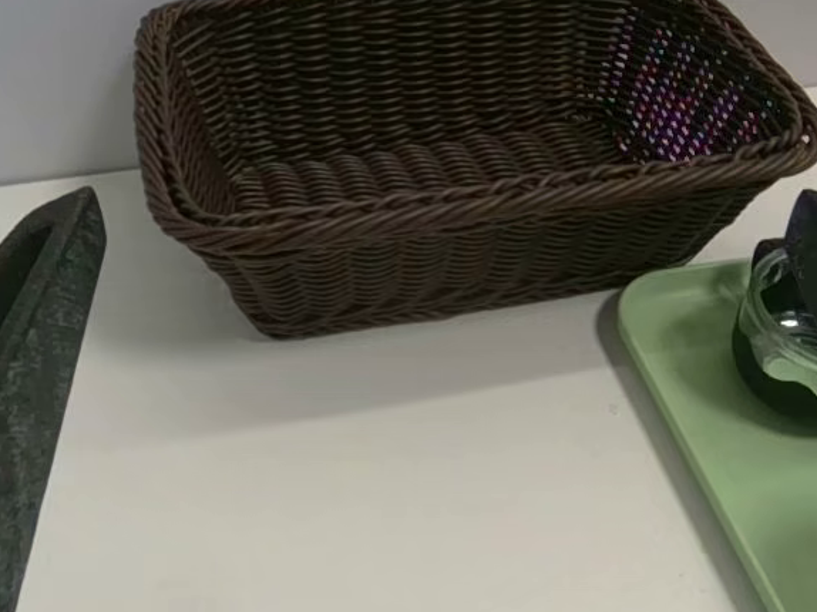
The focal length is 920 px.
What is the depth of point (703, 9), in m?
0.473
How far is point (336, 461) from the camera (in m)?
0.386
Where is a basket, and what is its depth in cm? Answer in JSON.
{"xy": [450, 141], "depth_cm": 54.8}
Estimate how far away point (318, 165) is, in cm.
53.4
